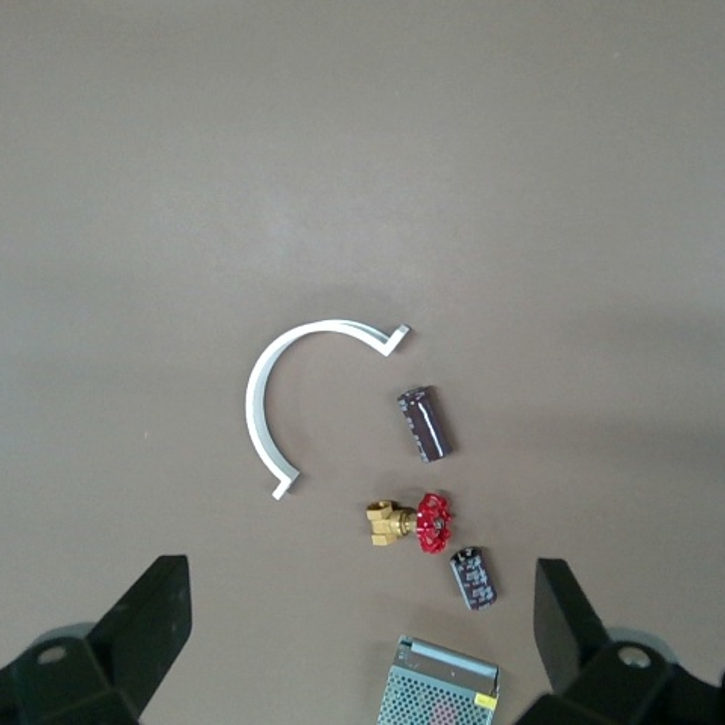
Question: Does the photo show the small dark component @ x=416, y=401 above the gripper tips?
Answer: yes

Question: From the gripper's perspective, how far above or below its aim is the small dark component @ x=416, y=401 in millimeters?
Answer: up by 4mm

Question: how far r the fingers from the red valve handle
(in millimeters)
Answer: 347mm

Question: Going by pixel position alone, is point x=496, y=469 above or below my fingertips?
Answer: above

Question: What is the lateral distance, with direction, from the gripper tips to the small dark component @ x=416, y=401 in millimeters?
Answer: right by 24mm

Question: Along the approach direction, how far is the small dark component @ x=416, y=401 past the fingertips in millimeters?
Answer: 344mm

